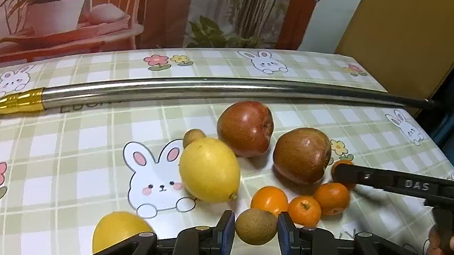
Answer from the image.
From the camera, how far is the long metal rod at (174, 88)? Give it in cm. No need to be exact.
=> The depth is 30 cm.
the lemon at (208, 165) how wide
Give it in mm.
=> 52 mm
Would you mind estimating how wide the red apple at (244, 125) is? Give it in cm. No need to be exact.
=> Just about 6 cm.
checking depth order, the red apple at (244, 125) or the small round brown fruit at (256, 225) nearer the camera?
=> The small round brown fruit is nearer the lens.
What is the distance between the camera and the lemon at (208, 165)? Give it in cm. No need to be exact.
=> The lemon at (208, 165) sits about 21 cm away.
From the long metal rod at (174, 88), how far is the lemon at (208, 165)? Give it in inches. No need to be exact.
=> About 6 in.
